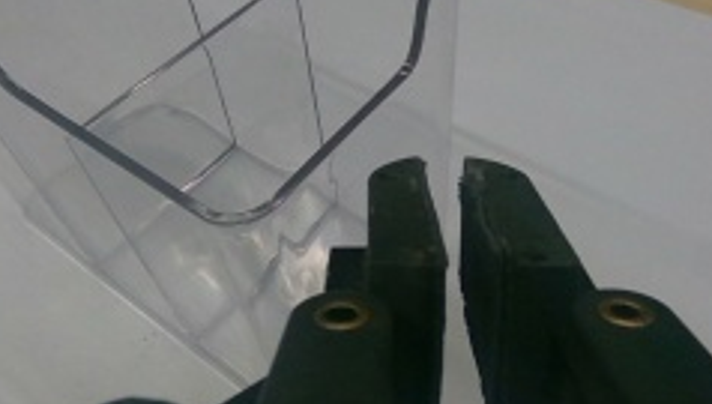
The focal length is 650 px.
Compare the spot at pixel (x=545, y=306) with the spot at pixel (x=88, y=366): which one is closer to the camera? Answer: The spot at pixel (x=545, y=306)
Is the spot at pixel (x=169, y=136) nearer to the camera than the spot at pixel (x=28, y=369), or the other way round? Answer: The spot at pixel (x=28, y=369)
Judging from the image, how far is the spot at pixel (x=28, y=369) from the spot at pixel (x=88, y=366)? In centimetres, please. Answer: 1.6 cm
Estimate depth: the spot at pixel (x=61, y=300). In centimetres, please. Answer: 19.2 cm
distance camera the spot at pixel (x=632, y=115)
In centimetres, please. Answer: 21.5 cm
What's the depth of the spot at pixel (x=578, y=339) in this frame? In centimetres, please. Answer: 6.7 cm
